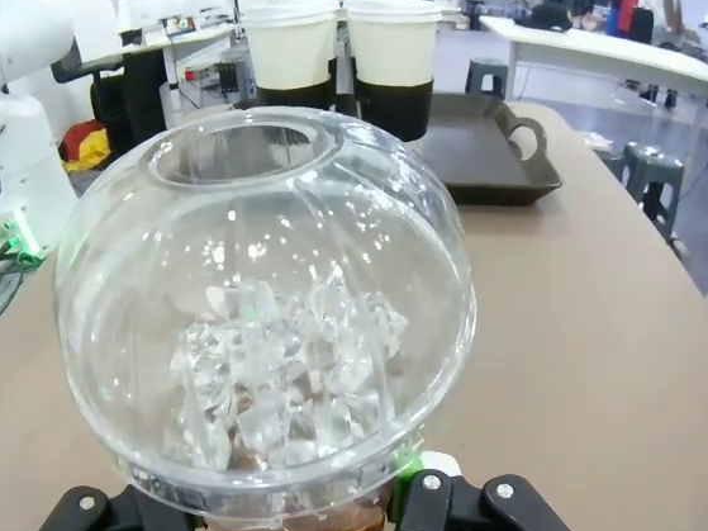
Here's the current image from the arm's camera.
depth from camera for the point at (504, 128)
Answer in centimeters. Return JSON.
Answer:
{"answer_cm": 52.6}
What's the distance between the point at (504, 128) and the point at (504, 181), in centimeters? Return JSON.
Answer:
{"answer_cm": 14.3}
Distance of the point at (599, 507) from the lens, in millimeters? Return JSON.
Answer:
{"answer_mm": 165}
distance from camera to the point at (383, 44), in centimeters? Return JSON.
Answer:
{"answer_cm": 39.1}
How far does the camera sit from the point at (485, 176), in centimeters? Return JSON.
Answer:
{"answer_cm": 43.6}
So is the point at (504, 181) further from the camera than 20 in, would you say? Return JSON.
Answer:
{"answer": false}
